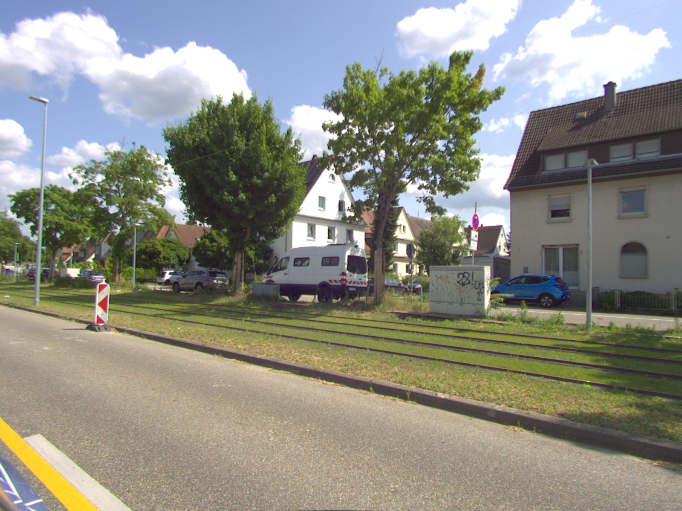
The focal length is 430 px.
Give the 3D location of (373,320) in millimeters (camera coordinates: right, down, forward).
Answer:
(1067, 2071, 14031)

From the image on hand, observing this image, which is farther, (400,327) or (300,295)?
(300,295)

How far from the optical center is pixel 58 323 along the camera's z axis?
12.0 meters

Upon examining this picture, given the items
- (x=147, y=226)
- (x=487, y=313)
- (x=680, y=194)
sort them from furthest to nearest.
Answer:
1. (x=147, y=226)
2. (x=680, y=194)
3. (x=487, y=313)

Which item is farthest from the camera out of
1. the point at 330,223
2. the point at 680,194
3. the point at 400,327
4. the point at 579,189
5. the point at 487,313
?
the point at 330,223

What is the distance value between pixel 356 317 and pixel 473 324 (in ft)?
13.3

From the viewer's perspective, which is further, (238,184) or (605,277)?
(605,277)

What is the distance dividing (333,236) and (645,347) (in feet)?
110

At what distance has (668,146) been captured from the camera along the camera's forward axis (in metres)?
21.3

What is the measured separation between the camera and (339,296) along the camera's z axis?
20.4m

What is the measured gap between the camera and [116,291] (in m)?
30.4

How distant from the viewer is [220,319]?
551 inches

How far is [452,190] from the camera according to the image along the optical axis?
708 inches

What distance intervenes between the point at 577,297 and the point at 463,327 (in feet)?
44.7

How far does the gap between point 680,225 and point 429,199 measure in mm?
12704

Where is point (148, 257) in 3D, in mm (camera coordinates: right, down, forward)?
(-22440, 217, 49147)

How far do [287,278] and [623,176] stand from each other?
17.6 meters

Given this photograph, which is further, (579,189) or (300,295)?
(579,189)

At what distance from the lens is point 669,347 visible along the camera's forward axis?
9.44m

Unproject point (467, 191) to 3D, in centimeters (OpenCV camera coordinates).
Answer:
(510, -251, 1719)

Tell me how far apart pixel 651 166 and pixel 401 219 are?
39.4 metres

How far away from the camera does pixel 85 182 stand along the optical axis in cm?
3304

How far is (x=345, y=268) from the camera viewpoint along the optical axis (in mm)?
19002
